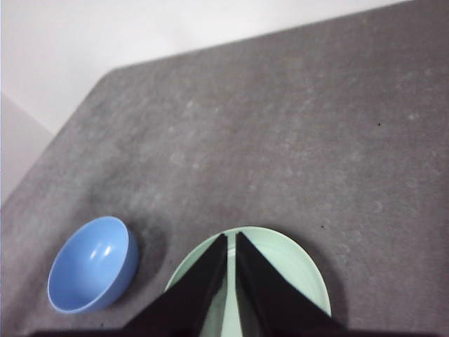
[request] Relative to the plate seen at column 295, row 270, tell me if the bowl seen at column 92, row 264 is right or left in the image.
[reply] left
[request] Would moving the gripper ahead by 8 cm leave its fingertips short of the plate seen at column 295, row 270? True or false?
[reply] true
